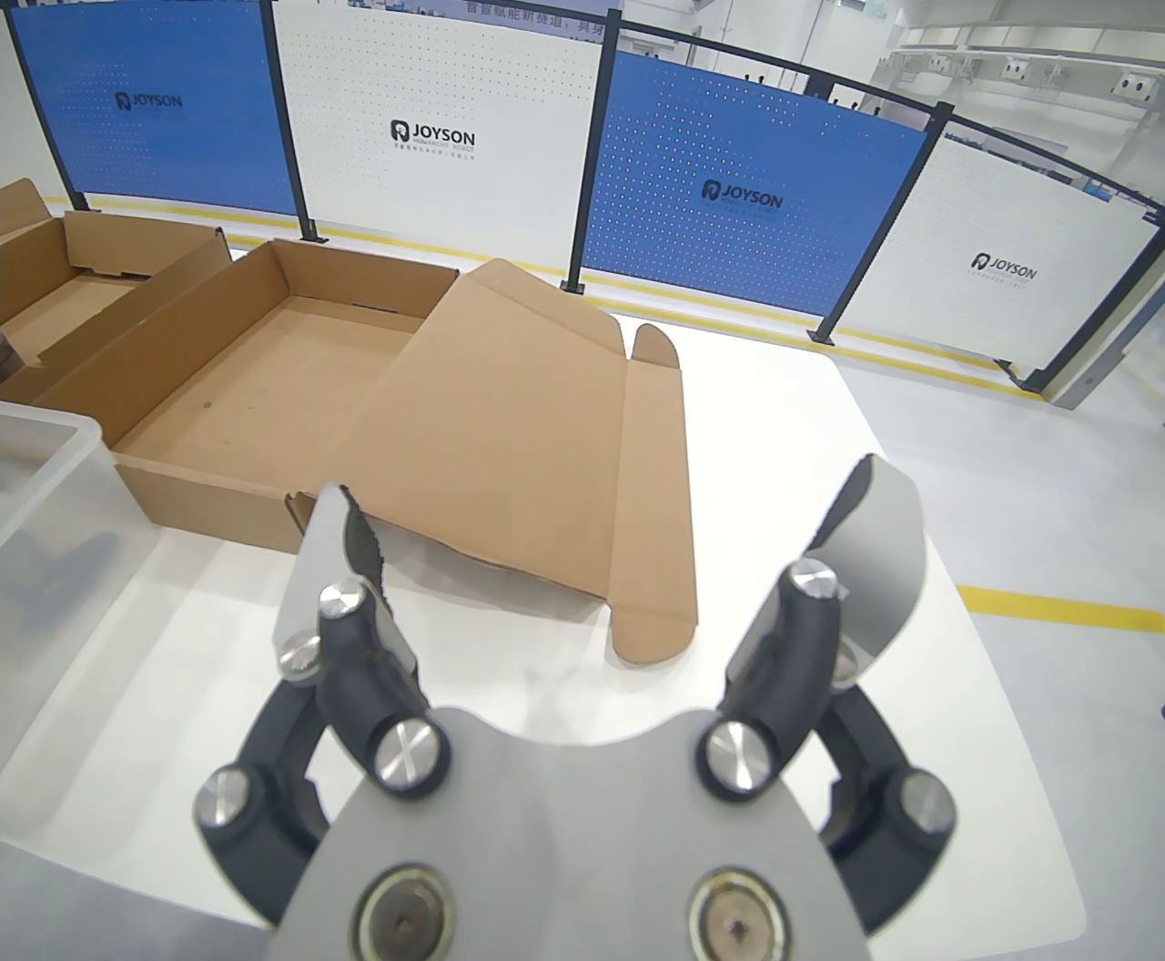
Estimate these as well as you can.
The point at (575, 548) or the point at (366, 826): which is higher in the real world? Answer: The point at (366, 826).
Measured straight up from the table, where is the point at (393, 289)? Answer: 3 centimeters.
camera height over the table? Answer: 28 centimeters.
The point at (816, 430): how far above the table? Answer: 0 centimeters.
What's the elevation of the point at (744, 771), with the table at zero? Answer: 22 centimeters.
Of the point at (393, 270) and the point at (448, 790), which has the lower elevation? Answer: The point at (393, 270).
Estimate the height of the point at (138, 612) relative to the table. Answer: 0 centimeters.
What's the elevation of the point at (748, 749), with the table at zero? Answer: 22 centimeters.
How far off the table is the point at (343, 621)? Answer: 20 centimeters.
